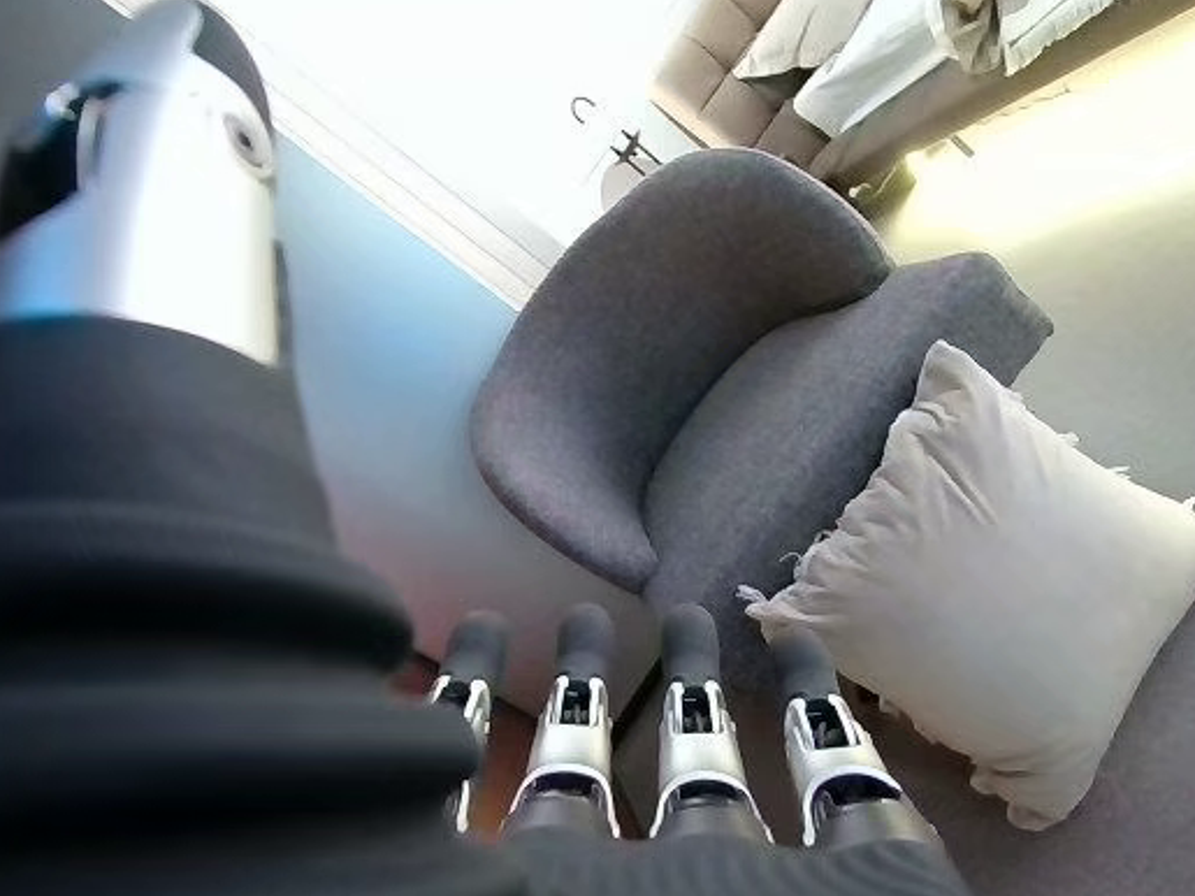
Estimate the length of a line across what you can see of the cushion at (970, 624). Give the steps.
True span ≈ 29.8 cm
Opposite edges: (907, 714), (1087, 458)
Span in the image = sqrt((1087 - 907)^2 + (714 - 458)^2) = 313 px
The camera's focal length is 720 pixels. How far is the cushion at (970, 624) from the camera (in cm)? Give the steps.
Depth = focal length * true span / span in the image = 720 * 29.8 / 313 = 68.5 cm
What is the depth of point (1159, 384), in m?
0.917
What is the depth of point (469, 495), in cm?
142.7
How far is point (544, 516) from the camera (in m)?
1.024
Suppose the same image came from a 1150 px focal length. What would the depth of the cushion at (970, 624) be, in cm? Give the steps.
Depth = focal length * true span / span in the image = 1150 * 29.8 / 313 = 109.5 cm
